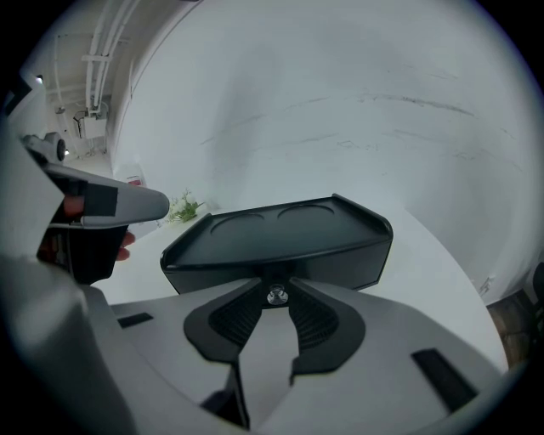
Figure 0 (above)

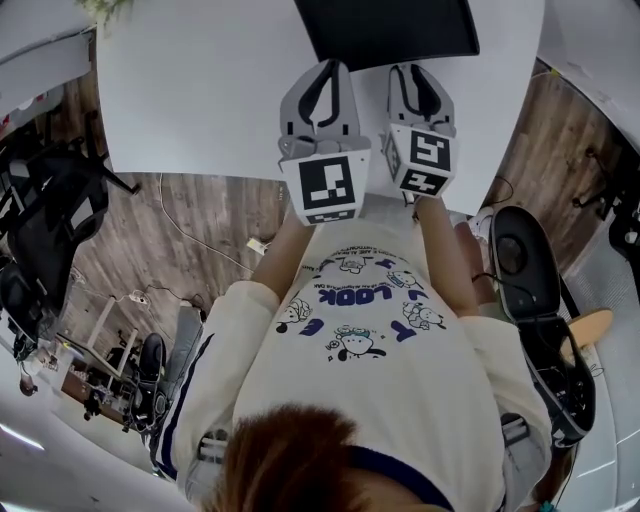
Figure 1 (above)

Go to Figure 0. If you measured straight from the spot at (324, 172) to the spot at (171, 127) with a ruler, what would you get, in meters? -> 0.753 metres
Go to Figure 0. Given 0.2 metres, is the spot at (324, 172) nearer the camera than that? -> no
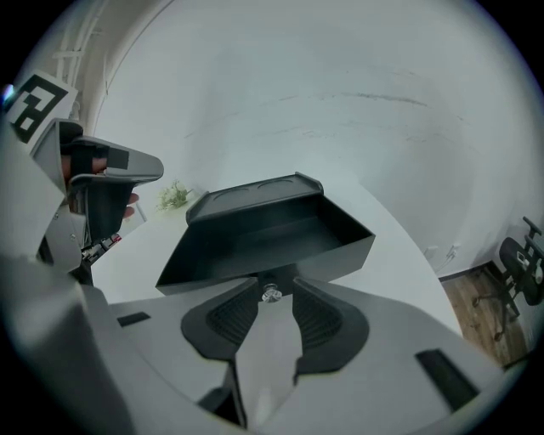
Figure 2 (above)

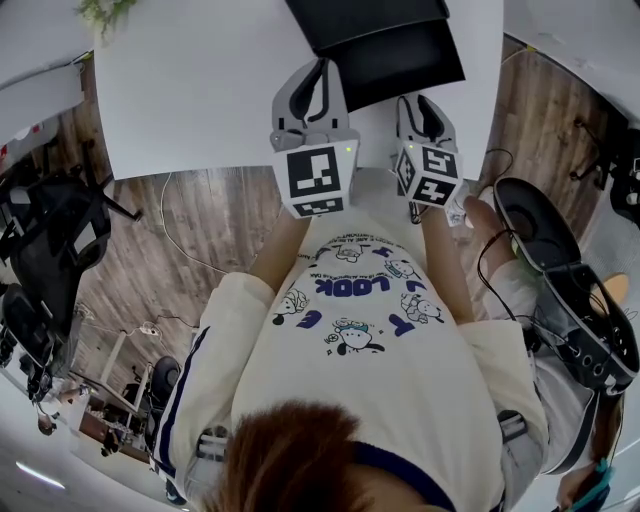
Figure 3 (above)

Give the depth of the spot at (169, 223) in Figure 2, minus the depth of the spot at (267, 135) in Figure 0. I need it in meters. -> 0.062 metres
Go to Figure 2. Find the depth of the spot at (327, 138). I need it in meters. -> 0.344 metres
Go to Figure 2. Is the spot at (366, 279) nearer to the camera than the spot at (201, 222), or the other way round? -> the spot at (366, 279)
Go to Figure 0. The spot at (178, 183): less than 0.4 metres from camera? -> no
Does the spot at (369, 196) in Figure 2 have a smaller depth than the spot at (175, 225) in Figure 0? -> yes
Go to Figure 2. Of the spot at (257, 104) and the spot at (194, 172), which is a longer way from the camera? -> the spot at (194, 172)
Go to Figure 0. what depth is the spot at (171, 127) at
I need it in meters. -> 0.475 metres
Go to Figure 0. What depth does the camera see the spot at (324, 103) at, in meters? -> 0.241 metres
